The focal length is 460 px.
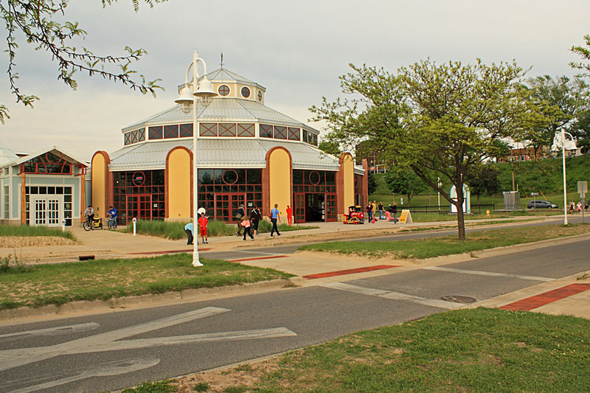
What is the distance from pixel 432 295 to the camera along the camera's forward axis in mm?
9508

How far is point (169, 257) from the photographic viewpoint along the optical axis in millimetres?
14469

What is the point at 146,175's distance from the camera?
38562mm

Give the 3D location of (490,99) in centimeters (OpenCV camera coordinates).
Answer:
(733, -366, 1745)

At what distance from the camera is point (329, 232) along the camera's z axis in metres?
27.1

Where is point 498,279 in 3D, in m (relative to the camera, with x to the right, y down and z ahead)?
(4.98, 2.03, 11.34)

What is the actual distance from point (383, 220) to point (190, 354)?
39.7 m

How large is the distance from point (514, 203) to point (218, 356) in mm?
55625

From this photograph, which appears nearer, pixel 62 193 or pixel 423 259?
pixel 423 259

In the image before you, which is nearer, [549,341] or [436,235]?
[549,341]

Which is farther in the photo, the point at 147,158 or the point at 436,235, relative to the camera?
the point at 147,158

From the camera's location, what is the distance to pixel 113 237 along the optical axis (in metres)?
27.4

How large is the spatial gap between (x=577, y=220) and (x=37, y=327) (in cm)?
4168

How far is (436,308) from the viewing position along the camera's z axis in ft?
27.1

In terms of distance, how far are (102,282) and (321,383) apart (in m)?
7.17

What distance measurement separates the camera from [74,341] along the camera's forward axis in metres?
6.28

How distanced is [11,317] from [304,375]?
566 centimetres

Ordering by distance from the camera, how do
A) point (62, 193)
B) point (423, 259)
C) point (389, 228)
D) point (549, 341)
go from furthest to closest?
1. point (62, 193)
2. point (389, 228)
3. point (423, 259)
4. point (549, 341)

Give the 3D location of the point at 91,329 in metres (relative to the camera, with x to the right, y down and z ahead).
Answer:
(-3.04, 1.99, 6.92)

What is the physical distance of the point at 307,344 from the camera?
239 inches

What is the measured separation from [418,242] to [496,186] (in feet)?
191

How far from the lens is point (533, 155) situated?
61.1ft

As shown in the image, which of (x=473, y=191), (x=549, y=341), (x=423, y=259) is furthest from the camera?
(x=473, y=191)
